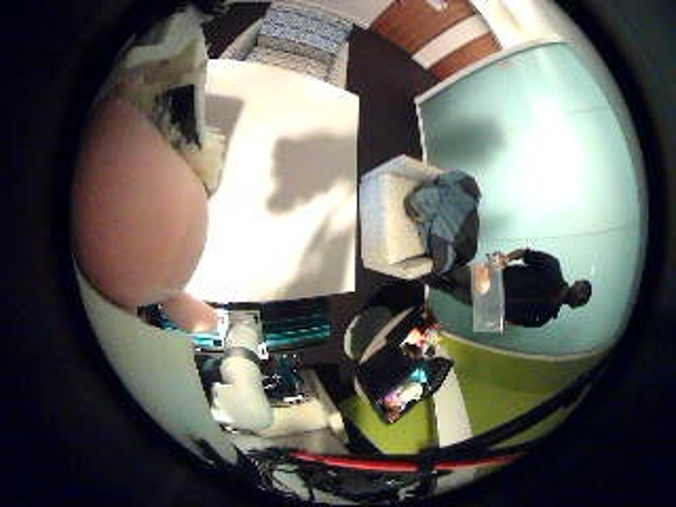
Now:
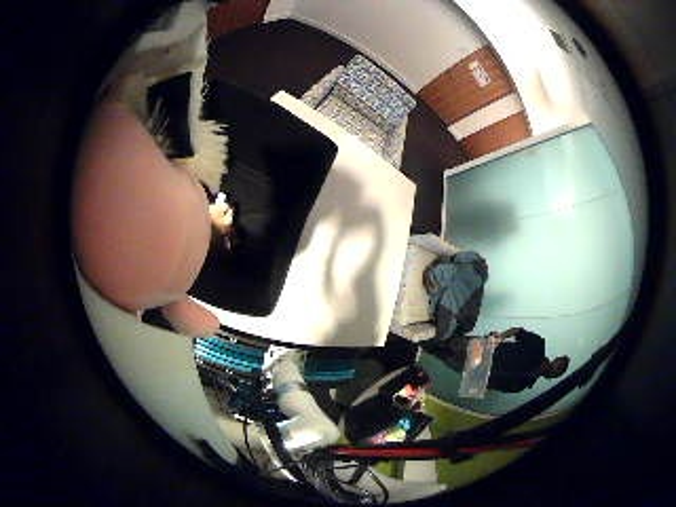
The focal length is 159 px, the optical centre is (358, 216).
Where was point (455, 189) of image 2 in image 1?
[427, 113]
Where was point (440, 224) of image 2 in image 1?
[420, 154]
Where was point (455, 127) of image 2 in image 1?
[419, 55]
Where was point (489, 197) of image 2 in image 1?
[466, 116]
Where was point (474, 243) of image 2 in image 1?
[459, 166]
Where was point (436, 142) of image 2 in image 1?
[400, 73]
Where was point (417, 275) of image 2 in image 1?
[397, 206]
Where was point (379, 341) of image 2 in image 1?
[347, 285]
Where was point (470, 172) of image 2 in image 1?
[441, 94]
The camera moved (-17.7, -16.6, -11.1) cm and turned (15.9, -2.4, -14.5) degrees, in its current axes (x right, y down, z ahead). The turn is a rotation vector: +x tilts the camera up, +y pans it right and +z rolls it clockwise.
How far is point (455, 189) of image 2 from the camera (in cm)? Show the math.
Match in image 1: (427, 113)
Lens distortion: too large to triangulate
Depth by eye: about 244.8 cm
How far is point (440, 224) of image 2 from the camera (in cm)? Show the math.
Match in image 1: (420, 154)
Lens distortion: small
Corrected for the turn = (420, 154) rotated by (-15.9, 2.4, 14.5) degrees = (432, 217)
Disparity in x = 432 - 440 = -8 px, too small to triangulate
Depth by eye: about 239.2 cm
